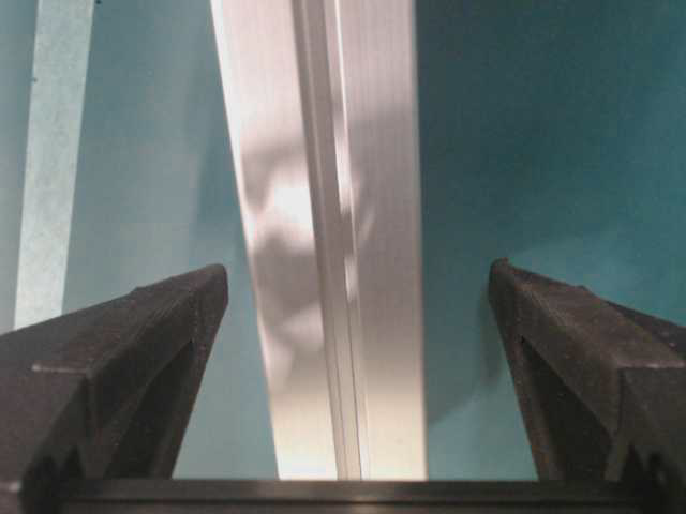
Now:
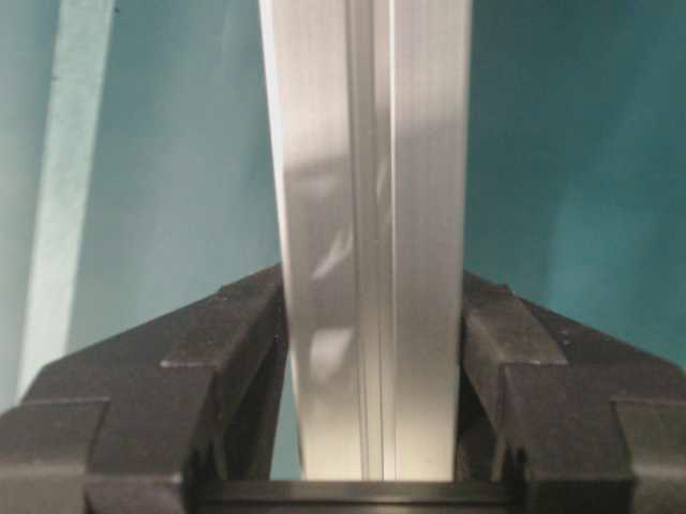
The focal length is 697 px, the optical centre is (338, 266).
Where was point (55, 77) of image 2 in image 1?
[34, 79]
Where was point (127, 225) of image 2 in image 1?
[118, 240]
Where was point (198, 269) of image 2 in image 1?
hidden
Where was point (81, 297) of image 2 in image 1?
hidden
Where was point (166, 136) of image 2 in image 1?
[159, 141]
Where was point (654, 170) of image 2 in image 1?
out of view
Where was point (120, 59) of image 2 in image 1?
[105, 56]
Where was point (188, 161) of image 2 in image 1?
[183, 167]
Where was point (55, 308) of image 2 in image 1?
hidden
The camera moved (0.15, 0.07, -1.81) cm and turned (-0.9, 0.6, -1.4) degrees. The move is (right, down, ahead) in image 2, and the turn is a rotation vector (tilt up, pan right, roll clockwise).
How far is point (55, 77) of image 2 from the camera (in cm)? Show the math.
Match in image 1: (34, 79)
Lens distortion: small
Without the rotation = (34, 79) rotated by (0.9, -0.6, 1.4) degrees = (29, 59)
Parallax in x = 29 - 55 = -26 px
Pixels from centre = 29 - 338 = -309 px
Depth = (focal length * move right - pixels from centre * move ahead) / parallax = (697 * 0.15 - (-309) * (-1.81)) / (-26) = (104.55 - 559.29) / (-26) = -454.74 / (-26) = 17.5 cm
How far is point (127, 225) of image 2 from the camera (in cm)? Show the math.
Match in image 1: (118, 240)
Lens distortion: small
Without the rotation = (118, 240) rotated by (0.9, -0.6, 1.4) degrees = (111, 223)
Parallax in x = 111 - 127 = -16 px
Pixels from centre = 111 - 338 = -227 px
Depth = (focal length * move right - pixels from centre * move ahead) / parallax = (697 * 0.15 - (-227) * (-1.81)) / (-16) = (104.55 - 410.87) / (-16) = -306.32 / (-16) = 19.1 cm
